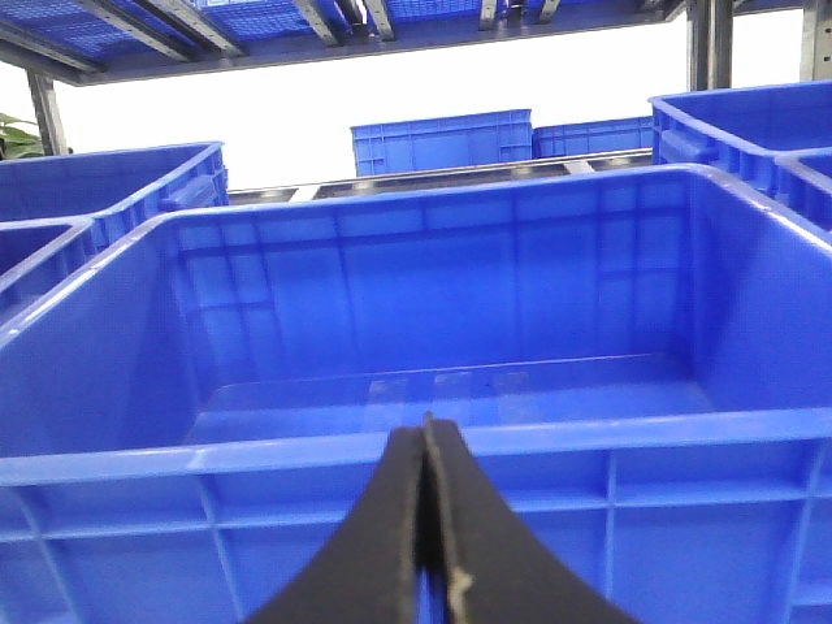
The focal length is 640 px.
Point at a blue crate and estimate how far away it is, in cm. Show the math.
Pixel: (489, 137)
Endpoints: (355, 152), (531, 133)
Apparent size = √((531 - 355)² + (152 - 133)²) = 177 px
Actual size ≈ 41.5 cm
Distance = focal length × actual size / apparent size = 640 × 41.5 / 177 = 150.1 cm
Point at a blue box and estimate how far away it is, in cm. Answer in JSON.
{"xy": [111, 182], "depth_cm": 82.8}
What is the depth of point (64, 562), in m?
0.237
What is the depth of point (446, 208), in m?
0.497
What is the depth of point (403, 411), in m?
0.510
